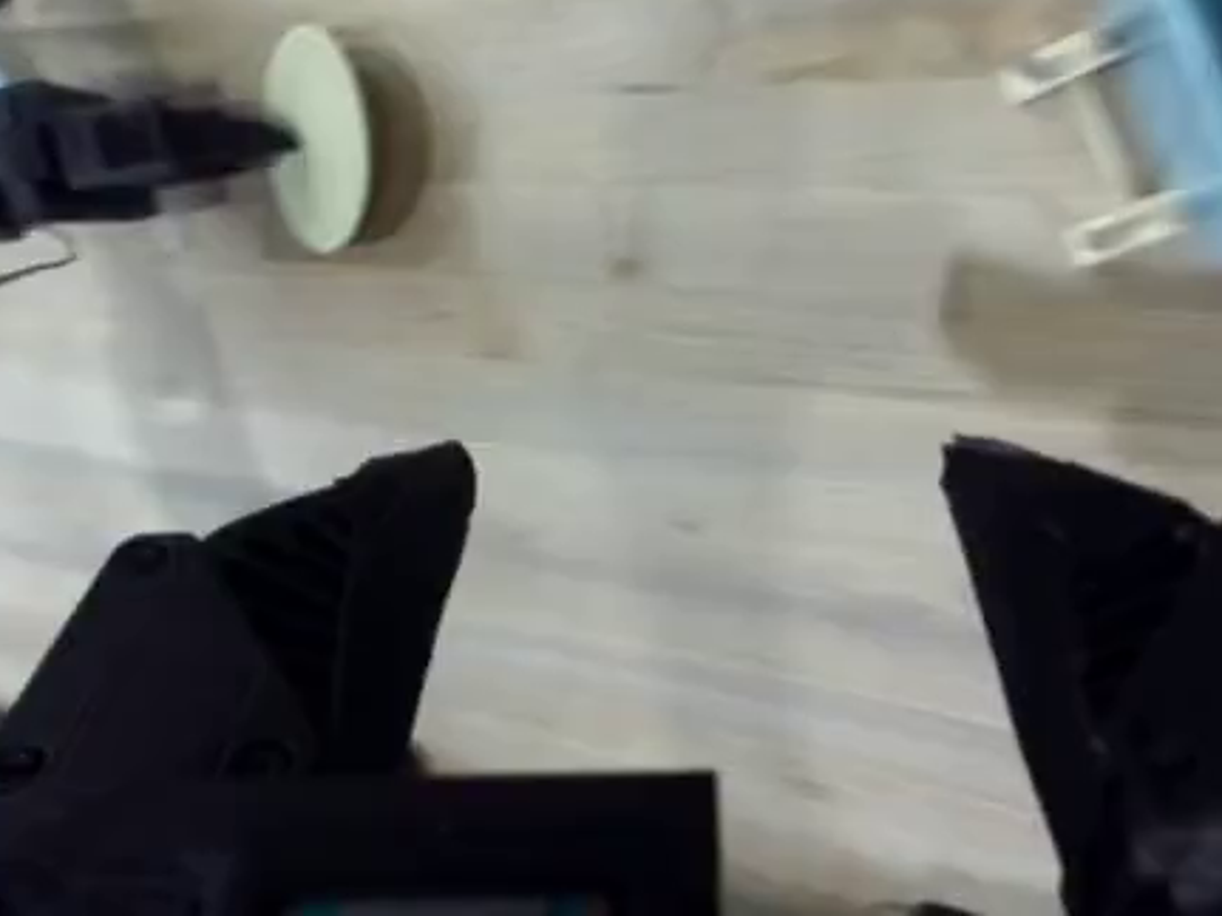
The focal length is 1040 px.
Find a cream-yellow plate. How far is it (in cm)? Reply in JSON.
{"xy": [313, 97], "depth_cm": 53.6}
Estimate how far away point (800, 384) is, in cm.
47.3
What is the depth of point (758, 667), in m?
0.511
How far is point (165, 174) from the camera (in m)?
0.518
